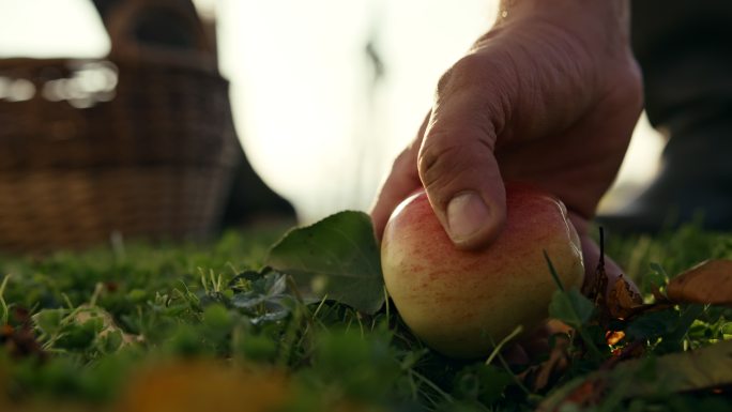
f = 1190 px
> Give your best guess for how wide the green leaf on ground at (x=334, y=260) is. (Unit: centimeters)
3.6 cm
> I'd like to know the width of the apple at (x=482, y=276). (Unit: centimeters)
7.0 cm
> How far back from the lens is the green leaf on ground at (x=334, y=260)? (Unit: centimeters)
46.6 cm
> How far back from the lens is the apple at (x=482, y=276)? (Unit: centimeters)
41.8 cm
